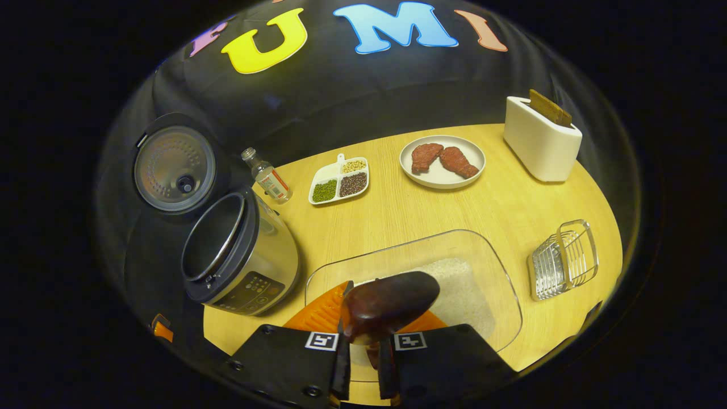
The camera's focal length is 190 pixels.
Q1. In this image, is the surface at (458, 111) over 20 cm away from the camera?
A1. Yes.

Q2. From where this photo was taken, how far away is the surface at (328, 221), in cm? No need to be exact. Leave out the unit.
A2. 39

Q3. Please compute the straight-line distance between the surface at (458, 111) and the surface at (402, 300). Use cm. No need to be exact. Leave out the unit.
A3. 69

